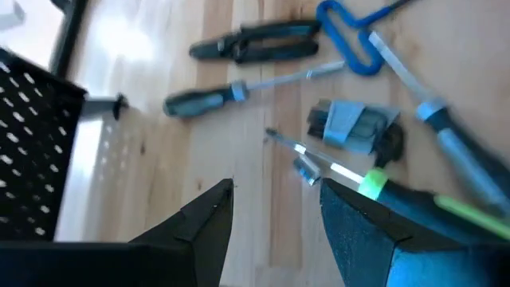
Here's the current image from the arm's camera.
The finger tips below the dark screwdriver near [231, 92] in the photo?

yes

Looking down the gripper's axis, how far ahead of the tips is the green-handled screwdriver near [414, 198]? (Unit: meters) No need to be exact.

0.06

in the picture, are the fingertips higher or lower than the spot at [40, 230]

higher

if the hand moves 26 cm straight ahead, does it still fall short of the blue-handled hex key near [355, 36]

no

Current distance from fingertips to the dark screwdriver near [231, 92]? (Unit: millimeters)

181

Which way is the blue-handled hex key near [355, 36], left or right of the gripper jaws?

right

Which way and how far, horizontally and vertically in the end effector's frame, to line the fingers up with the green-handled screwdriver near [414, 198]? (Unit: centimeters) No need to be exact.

right: 10; down: 4

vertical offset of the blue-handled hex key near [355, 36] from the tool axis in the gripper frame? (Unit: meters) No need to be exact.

up: 0.07

